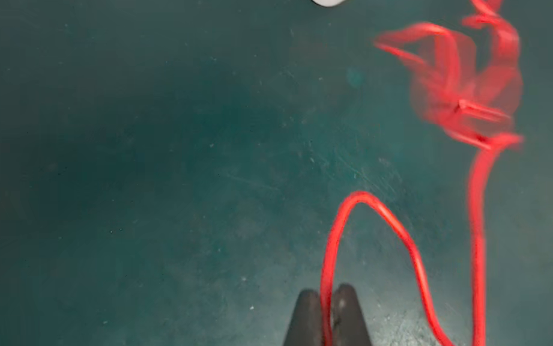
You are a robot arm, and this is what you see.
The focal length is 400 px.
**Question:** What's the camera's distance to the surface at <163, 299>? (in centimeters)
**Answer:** 25 centimeters

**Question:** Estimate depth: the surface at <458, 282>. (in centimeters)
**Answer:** 28 centimeters

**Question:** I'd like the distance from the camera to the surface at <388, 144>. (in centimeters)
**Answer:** 28 centimeters

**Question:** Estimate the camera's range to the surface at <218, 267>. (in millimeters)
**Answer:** 256 millimeters

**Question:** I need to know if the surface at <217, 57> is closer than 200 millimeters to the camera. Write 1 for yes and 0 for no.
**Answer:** 0

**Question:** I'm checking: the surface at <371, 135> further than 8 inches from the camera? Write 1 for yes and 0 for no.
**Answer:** 1

